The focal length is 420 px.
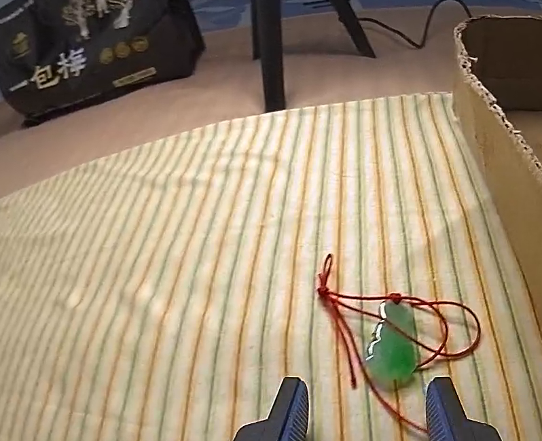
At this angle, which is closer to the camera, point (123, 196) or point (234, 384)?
point (234, 384)

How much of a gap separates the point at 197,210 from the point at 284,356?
102 mm

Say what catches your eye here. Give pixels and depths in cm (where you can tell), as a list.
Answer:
- cardboard box (526,210): 11.4 cm
- cloth (138,251): 20.7 cm
- red cord (395,297)

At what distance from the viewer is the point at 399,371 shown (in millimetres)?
127

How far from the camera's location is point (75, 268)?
21.2 centimetres

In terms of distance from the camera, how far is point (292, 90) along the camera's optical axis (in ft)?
1.036

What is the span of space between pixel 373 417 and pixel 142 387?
0.290ft

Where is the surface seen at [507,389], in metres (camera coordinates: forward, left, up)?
(0.112, -0.076, -0.054)

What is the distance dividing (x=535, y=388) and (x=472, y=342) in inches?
1.11

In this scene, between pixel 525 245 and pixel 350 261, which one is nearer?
pixel 525 245

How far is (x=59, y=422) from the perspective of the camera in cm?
14.5

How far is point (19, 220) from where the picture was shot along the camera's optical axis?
271 millimetres

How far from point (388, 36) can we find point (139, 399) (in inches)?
14.53

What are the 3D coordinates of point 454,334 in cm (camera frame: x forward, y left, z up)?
(13.2, -6.4, -4.0)

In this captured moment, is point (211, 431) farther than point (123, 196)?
No

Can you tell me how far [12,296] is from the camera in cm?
21.3

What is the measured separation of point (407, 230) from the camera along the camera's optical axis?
17.3cm

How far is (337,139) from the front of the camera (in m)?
0.239
